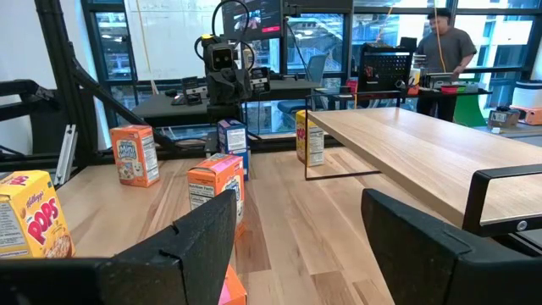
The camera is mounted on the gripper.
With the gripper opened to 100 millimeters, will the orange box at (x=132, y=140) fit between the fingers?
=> yes
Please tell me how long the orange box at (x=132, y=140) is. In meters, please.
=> 0.126
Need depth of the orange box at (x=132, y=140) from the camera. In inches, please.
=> 21.4
